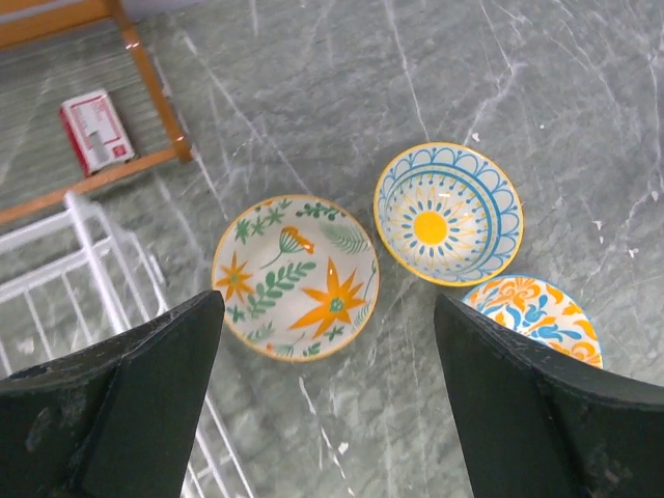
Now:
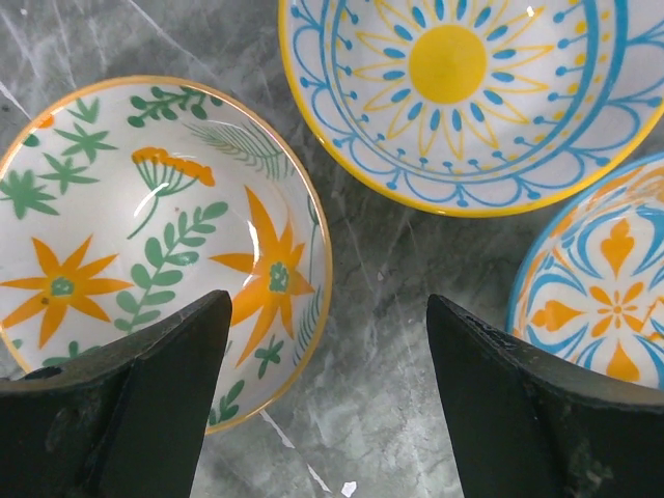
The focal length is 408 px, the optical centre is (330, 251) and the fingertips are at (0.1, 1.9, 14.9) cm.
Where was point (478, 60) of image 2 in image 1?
[443, 229]
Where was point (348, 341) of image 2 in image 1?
[359, 354]
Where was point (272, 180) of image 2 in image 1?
[351, 254]
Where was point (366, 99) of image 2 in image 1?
[394, 232]
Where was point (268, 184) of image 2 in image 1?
[345, 256]
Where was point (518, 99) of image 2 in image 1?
[458, 249]
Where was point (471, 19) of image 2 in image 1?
[442, 212]
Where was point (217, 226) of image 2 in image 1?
[307, 274]
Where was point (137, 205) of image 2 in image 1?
[271, 253]
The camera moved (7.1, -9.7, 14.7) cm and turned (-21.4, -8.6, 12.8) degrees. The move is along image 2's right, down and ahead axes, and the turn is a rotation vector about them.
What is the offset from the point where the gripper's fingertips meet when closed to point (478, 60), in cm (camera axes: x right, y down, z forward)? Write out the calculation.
In image 1: (443, 229)
Lens distortion: small
With the camera's turn undone = (443, 229) rotated by (21.4, 8.6, -12.8) degrees = (502, 22)
Shift in y = 22 - 60 = -38 px
Pixels from centre = 22 - 251 = -229 px
Depth = (focal length * move down - pixels from centre * move ahead) / shift = (408 * (-9.7) - (-229) * 14.7) / (-38) = (-3957.6 - (-3366.3)) / (-38) = -591.3 / (-38) = 15.6 cm
Right of the camera: about 5.7 cm
Down from the camera: about -7.4 cm
Offset = (right, down, depth) - fingertips = (5.7, -7.4, 15.6) - (0.1, 1.9, 14.9) = (5.6, -9.3, 0.7) cm
Would closing now pinch that exact spot? no
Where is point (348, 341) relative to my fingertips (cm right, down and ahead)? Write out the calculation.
In image 1: (359, 354)
Lens distortion: small
With the camera's turn undone = (359, 354) rotated by (21.4, 8.6, -12.8) degrees = (426, 185)
Shift in y = 185 - 341 = -156 px
Pixels from centre = 185 - 251 = -66 px
Depth = (focal length * move down - pixels from centre * move ahead) / shift = (408 * (-9.7) - (-66) * 14.7) / (-156) = (-3957.6 - (-970.2)) / (-156) = -2987.4 / (-156) = 19.2 cm
Right of the camera = (x - centre x) * depth / focal length = (348 - 330) * 19.2 / 408 = 0.8 cm
Down from the camera = (y - centre y) * depth / focal length = (341 - 251) * 19.2 / 408 = 4.2 cm
Offset = (right, down, depth) - fingertips = (0.8, 4.2, 19.2) - (0.1, 1.9, 14.9) = (0.7, 2.3, 4.3) cm
Would closing now pinch that exact spot? no
